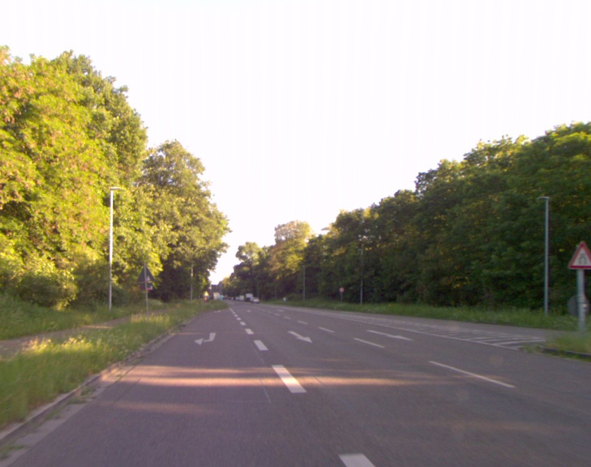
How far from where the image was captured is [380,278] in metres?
65.2

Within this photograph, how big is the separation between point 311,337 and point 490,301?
29.2m

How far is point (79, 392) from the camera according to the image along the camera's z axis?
692 cm

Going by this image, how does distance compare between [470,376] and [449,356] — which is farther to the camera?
[449,356]

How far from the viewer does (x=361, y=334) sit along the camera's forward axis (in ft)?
63.9

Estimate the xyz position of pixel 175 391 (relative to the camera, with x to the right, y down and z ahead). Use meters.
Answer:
(-2.19, 2.83, 7.75)

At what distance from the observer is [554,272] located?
34988mm

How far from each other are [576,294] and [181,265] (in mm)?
39328

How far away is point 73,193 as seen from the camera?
2646 cm

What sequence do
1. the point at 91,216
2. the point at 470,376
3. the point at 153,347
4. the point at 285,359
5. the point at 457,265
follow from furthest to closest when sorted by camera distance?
the point at 457,265 > the point at 91,216 > the point at 153,347 > the point at 285,359 > the point at 470,376

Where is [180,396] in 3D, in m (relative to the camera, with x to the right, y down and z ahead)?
(-1.98, 2.77, 7.36)

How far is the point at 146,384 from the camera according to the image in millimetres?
8367

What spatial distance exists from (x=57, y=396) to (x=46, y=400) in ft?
1.84

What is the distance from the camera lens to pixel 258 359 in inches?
467

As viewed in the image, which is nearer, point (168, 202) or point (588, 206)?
point (588, 206)

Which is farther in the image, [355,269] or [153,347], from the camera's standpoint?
[355,269]

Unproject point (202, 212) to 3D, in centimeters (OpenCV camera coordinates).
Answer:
(-1123, -243, 5370)

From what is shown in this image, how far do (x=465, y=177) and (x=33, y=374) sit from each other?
56856 mm

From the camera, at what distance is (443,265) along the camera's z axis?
151ft

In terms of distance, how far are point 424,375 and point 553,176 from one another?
33.2 metres

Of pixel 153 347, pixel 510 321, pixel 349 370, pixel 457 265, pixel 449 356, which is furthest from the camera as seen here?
pixel 457 265

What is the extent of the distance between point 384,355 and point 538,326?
18.8 metres

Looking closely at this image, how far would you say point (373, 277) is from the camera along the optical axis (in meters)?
67.4
